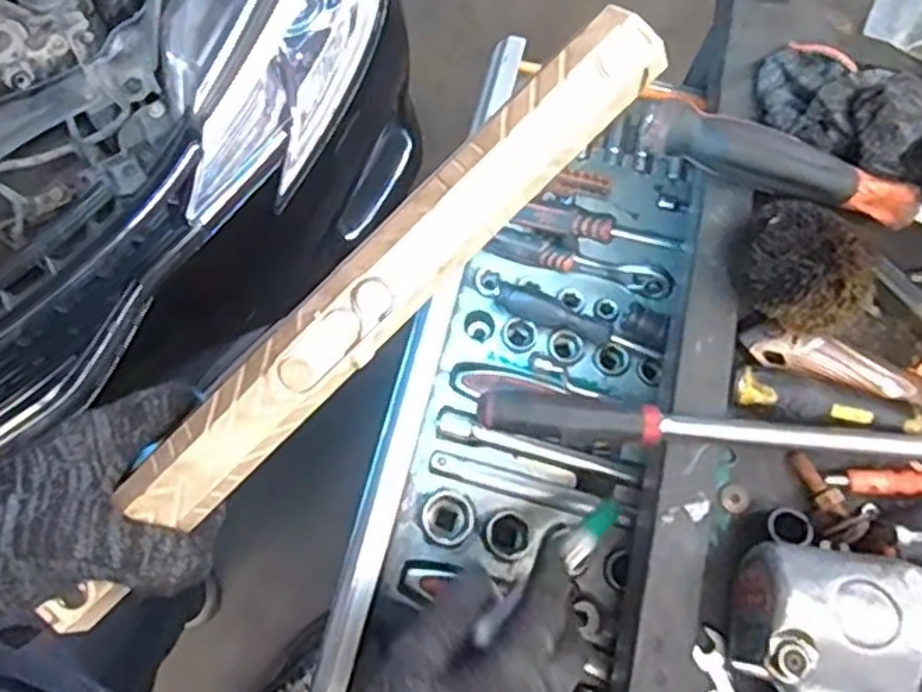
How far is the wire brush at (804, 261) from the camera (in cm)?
51.9
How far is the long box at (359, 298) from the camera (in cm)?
39.1
